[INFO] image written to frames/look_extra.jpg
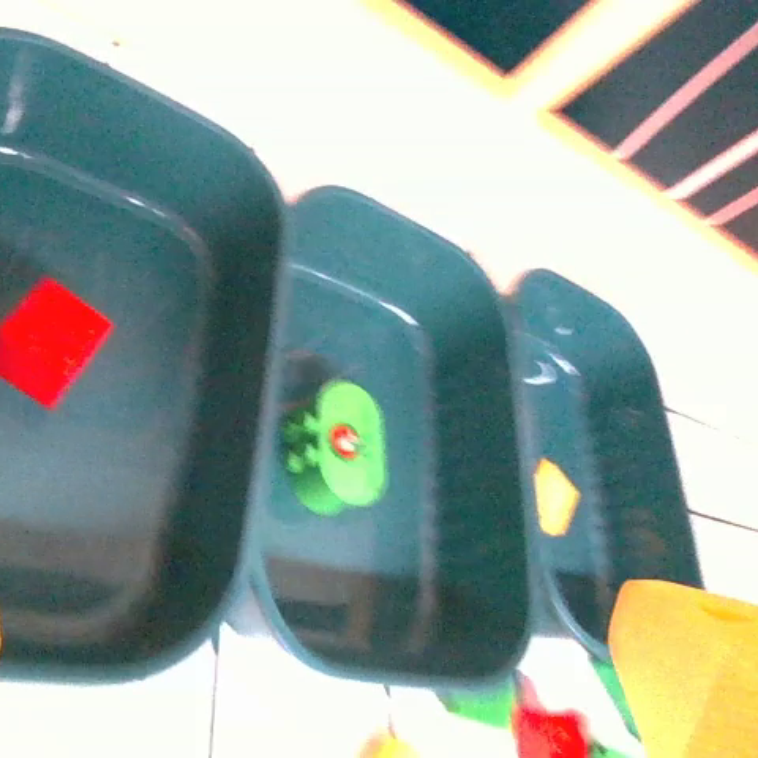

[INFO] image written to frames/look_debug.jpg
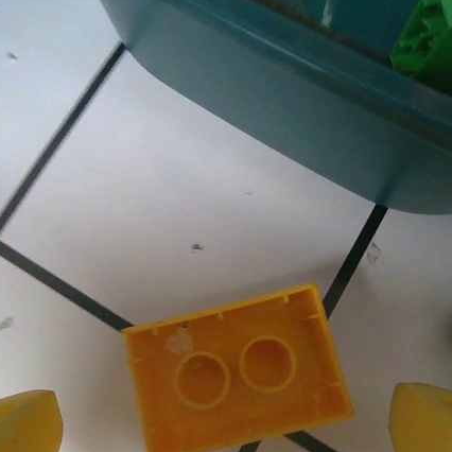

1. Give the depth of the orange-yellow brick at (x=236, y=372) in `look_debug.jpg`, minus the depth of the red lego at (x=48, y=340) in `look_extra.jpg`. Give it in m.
-0.140 metres
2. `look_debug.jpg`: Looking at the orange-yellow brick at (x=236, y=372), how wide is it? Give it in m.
0.030 metres
